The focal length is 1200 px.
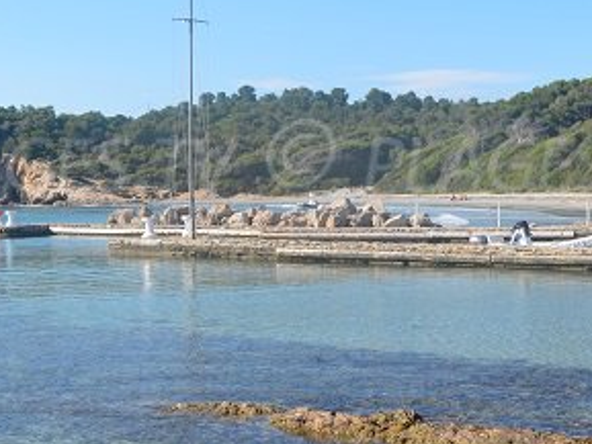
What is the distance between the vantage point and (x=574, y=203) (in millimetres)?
68100

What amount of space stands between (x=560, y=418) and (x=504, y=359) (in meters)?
4.63

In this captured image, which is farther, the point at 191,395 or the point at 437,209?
the point at 437,209

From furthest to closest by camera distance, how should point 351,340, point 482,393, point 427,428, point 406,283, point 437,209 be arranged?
point 437,209
point 406,283
point 351,340
point 482,393
point 427,428

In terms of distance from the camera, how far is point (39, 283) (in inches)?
1319

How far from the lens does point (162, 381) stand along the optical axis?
15950 millimetres

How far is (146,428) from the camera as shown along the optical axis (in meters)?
12.6

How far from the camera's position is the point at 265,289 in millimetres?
30358

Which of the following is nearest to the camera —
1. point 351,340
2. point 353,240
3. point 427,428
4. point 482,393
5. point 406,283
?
point 427,428

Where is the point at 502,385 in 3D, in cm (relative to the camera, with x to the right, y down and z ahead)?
(260, 206, 1495)

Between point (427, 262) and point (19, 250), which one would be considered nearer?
point (427, 262)

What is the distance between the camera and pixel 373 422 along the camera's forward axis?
1198cm

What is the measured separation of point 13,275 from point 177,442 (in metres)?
26.1

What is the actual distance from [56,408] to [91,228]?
4356cm

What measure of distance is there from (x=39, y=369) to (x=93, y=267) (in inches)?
876

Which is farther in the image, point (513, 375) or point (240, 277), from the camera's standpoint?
point (240, 277)

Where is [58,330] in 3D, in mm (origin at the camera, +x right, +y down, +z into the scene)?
(-4340, 1985, 22199)

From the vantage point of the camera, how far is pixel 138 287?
31.6 m

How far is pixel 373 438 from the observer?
11580 mm

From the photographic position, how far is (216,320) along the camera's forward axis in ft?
77.0

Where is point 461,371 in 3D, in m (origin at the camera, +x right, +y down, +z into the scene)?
(2.27, 2.04, 16.27)

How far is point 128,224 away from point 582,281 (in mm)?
30368

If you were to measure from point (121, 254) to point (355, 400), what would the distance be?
30.4 metres
